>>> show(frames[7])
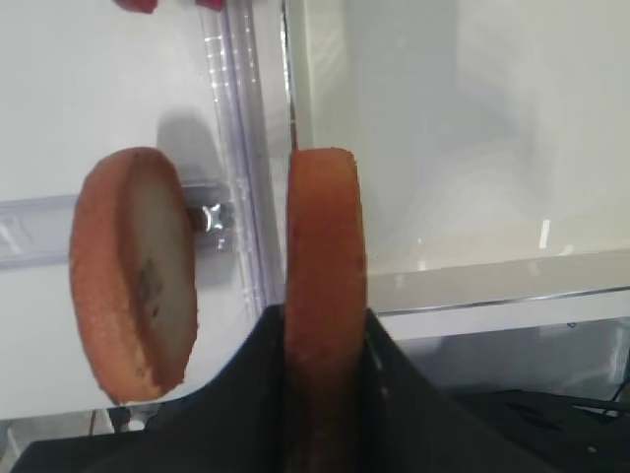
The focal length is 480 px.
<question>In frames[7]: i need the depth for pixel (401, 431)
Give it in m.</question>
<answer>0.067 m</answer>
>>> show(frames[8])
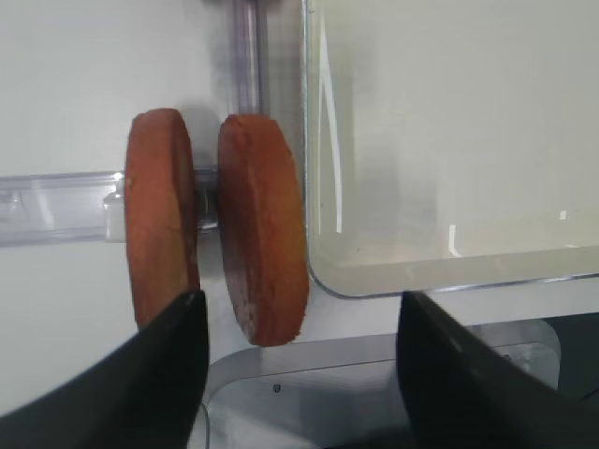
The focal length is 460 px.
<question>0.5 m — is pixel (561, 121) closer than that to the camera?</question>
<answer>yes</answer>
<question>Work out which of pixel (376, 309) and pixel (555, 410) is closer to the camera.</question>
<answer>pixel (555, 410)</answer>
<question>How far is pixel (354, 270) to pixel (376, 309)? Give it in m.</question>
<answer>0.030 m</answer>
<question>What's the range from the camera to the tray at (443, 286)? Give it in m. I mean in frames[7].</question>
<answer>0.253 m</answer>
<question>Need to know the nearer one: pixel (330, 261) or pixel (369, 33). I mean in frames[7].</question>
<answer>pixel (330, 261)</answer>
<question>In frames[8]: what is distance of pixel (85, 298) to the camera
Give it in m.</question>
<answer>0.241 m</answer>
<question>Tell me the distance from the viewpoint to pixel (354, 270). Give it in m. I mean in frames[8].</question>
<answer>0.261 m</answer>
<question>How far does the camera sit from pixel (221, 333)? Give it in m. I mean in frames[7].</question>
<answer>0.273 m</answer>
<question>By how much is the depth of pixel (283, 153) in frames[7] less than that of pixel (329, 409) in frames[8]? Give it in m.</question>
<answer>0.056 m</answer>
